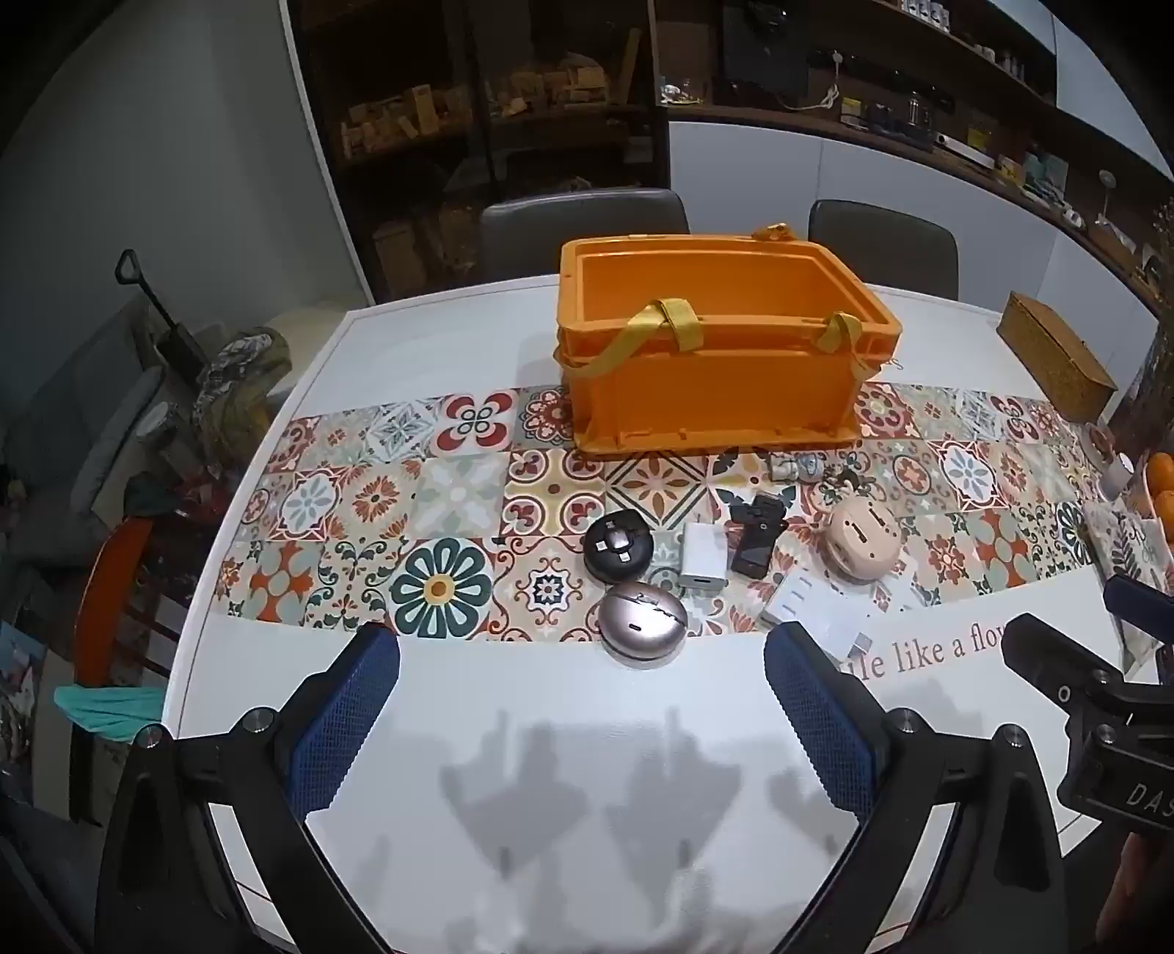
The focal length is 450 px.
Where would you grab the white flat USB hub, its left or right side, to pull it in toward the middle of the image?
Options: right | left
left
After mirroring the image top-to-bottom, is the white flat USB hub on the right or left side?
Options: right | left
right
